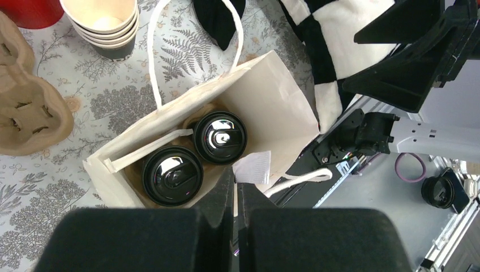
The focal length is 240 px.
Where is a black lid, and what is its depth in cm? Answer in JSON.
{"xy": [172, 177], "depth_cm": 33.9}
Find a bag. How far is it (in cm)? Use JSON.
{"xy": [257, 90], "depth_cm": 33.3}
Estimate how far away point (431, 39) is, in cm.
19.3
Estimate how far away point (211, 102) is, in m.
0.461
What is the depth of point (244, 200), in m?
0.091
